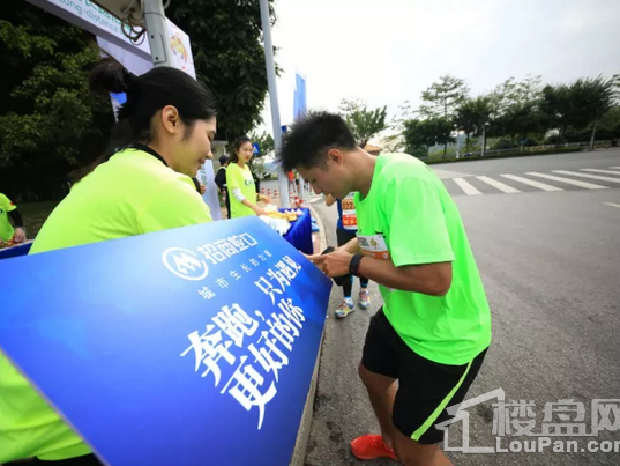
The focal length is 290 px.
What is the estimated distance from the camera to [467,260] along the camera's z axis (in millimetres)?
1203

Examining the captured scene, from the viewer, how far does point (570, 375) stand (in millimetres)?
2240

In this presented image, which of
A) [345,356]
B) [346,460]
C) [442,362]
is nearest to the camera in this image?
[442,362]

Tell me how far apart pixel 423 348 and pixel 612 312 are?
9.99ft

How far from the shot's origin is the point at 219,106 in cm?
1077

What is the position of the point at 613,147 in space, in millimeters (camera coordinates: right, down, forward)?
(27582, -7772, 28253)

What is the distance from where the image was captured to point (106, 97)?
120 centimetres

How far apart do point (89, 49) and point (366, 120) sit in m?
35.3

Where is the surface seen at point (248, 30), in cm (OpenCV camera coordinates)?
(-225, -736, 1062)

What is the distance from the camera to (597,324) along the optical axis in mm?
2837

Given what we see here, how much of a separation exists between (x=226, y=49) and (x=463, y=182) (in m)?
11.5

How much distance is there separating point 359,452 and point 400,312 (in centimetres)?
101

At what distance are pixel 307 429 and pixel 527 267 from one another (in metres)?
3.89

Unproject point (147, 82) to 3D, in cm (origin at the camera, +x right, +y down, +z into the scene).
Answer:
(-57, -52, 99)

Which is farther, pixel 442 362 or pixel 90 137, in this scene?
pixel 90 137

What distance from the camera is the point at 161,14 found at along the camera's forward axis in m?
2.40

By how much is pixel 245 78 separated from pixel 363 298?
32.5ft

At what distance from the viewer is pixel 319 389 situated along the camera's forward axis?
230 centimetres

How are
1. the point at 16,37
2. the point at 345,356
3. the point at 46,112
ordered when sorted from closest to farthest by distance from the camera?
the point at 345,356 < the point at 16,37 < the point at 46,112

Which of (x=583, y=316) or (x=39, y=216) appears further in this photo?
(x=39, y=216)

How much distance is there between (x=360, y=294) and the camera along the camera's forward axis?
11.6 feet

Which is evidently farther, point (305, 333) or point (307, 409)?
point (307, 409)

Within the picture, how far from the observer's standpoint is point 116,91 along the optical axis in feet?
3.31
